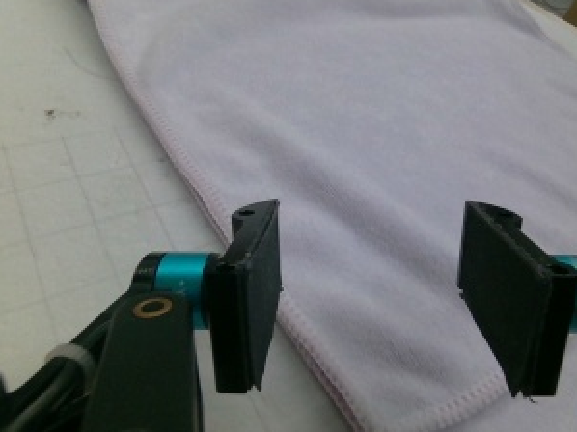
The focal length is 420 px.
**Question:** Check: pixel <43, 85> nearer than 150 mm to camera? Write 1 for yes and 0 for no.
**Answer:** 0

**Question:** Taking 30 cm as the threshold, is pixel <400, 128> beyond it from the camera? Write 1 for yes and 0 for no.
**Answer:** 0

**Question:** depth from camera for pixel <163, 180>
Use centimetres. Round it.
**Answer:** ~17 cm

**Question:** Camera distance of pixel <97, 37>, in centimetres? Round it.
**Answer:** ~23 cm

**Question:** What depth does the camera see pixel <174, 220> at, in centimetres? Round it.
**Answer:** ~16 cm

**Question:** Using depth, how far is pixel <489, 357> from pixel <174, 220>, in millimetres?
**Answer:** ~123 mm

